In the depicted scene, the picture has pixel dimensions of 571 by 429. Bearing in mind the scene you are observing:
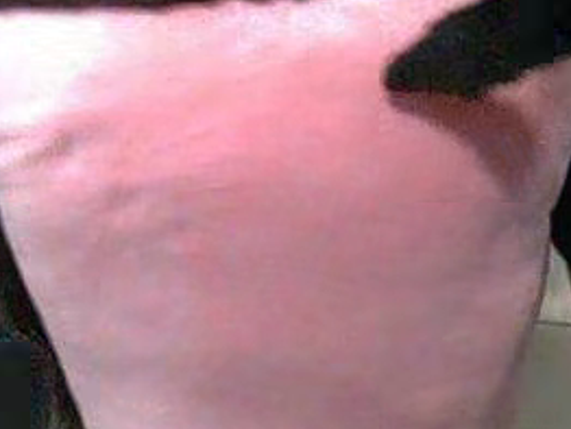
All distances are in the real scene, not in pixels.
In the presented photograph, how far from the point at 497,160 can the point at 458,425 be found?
0.540 ft

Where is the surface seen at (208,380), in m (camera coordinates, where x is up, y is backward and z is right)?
(-0.080, -0.421, -0.037)

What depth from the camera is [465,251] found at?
0.384 meters

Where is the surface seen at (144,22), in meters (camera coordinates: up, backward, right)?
(0.073, -0.345, -0.054)

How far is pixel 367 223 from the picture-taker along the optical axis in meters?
0.369

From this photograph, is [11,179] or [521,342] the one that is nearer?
[11,179]

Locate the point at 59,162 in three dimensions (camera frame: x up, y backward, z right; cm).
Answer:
(2.0, -35.3, -9.0)

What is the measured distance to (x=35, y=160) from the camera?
0.355 m

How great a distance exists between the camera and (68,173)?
355mm

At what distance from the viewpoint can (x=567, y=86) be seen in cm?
35.4

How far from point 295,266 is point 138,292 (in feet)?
0.236

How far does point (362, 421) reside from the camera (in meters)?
0.442

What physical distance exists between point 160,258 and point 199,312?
34 millimetres

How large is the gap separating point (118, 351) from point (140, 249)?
2.61 inches

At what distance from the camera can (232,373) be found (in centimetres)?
41.7

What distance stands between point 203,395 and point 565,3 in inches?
9.48

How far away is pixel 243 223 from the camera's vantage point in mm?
367

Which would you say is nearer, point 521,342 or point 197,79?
point 197,79

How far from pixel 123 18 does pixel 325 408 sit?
0.693ft

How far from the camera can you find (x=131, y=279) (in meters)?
0.388
